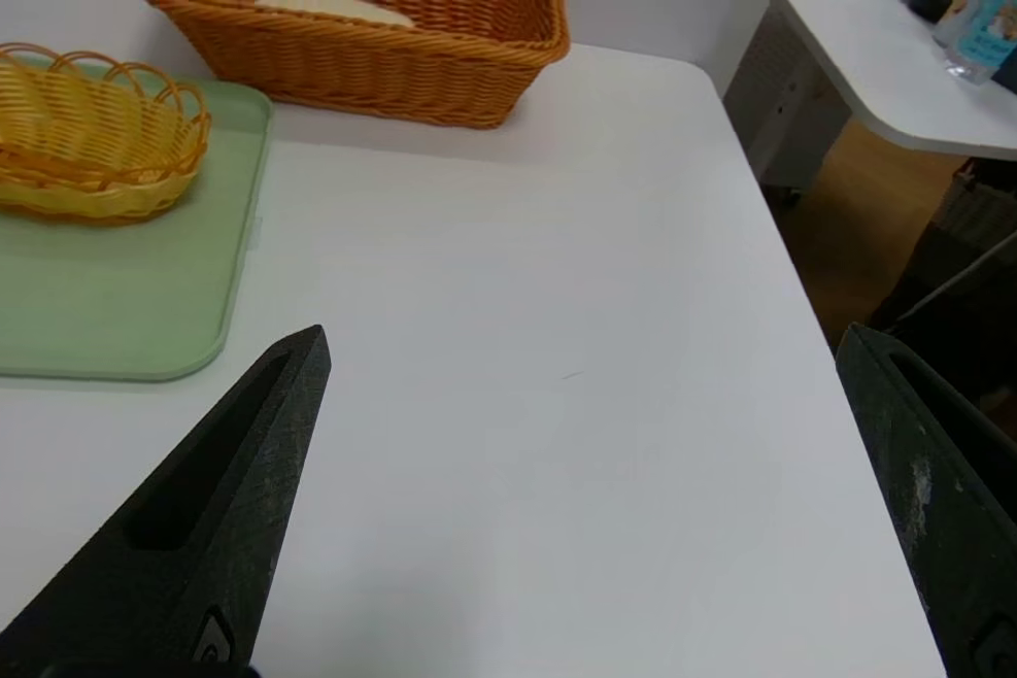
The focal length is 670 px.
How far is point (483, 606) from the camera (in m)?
0.323
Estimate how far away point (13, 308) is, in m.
0.363
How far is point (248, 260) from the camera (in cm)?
41.7
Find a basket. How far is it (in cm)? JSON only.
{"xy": [442, 73], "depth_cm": 48.1}
